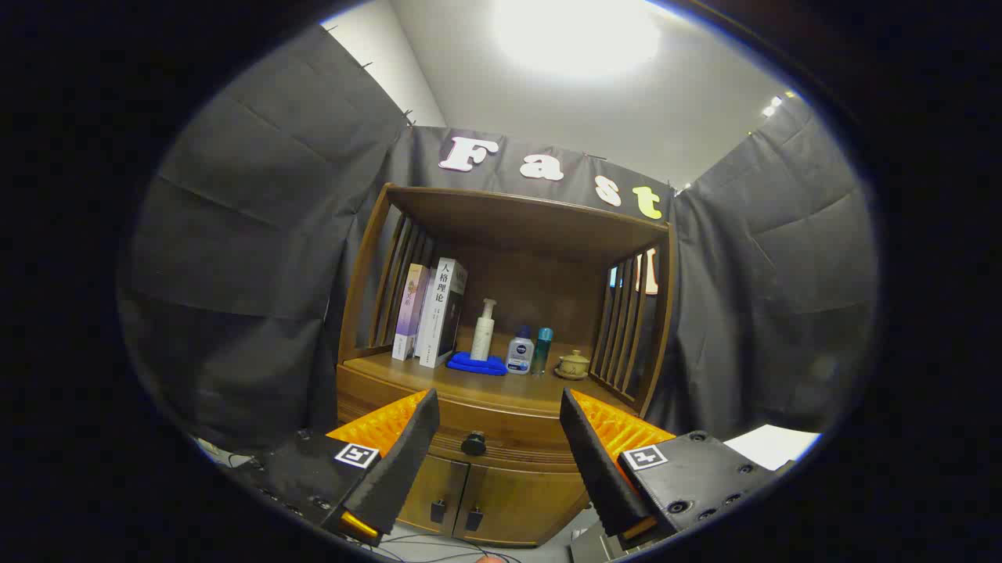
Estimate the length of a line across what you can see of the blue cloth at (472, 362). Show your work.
Physical size ≈ 12.7 cm
Edge pixels: (450, 359), (506, 367)
Size in pixels = √((506 - 450)² + (367 - 359)²) = 57 px
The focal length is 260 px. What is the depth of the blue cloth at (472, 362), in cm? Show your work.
Depth = focal length · physical size / size in pixels = 260 · 12.7 / 57 = 57.9 cm
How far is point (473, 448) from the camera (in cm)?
29.7
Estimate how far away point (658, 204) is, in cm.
143.7
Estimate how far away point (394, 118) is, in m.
1.125
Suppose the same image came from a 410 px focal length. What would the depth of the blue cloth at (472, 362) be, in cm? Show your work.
Depth = focal length · physical size / size in pixels = 410 · 12.7 / 57 = 91.4 cm
